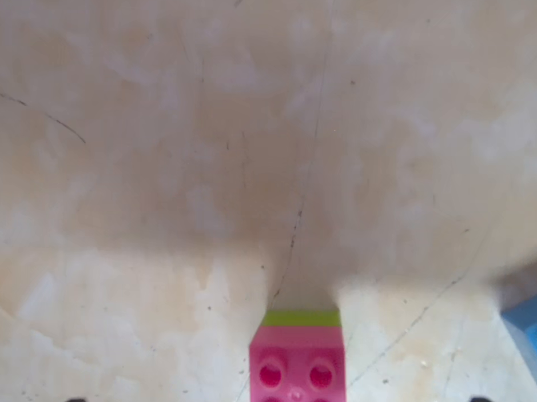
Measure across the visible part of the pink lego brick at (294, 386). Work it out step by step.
Physical span ≈ 3.1 cm
Opposite edges: (250, 387), (345, 385)
Span in pixels = √((345 − 250)² + (387 − 385)²) = 95 px
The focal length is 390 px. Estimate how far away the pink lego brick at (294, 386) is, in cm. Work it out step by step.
Depth = focal length × physical span / span in pixels = 390 × 3.1 / 95 = 12.7 cm
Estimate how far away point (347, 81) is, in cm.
15.9
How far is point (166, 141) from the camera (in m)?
0.17
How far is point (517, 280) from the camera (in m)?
0.15
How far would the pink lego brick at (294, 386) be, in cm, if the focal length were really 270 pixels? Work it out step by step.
Depth = focal length × physical span / span in pixels = 270 × 3.1 / 95 = 8.8 cm
